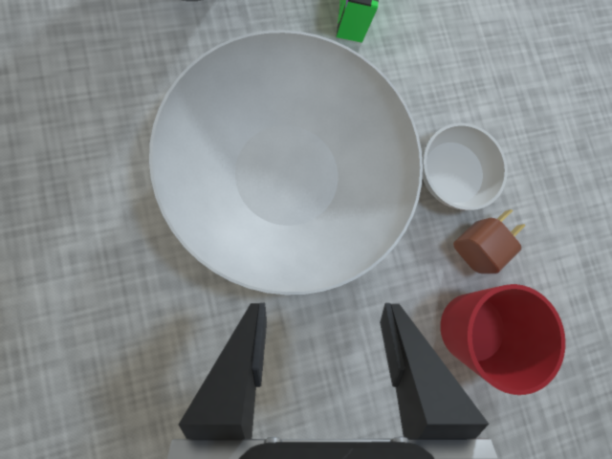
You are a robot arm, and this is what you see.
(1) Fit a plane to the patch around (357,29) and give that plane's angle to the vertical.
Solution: 0 degrees
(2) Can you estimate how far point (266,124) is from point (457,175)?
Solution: 14 cm
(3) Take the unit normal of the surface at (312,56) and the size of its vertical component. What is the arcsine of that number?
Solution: 38 degrees
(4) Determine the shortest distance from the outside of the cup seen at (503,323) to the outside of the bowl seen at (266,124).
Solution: 5 cm
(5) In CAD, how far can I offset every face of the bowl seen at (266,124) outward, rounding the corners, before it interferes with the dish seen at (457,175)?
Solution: 2 cm
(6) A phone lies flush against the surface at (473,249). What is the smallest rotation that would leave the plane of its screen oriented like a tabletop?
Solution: 89 degrees
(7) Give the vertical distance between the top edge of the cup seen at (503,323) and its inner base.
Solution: 4 cm
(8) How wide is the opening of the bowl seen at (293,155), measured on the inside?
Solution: 15 cm
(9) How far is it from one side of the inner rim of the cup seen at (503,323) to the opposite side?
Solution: 5 cm
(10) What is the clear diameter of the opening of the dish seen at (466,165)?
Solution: 6 cm
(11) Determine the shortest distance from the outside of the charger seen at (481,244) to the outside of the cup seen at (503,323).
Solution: 1 cm
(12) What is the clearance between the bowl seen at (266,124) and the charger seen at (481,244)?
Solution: 5 cm
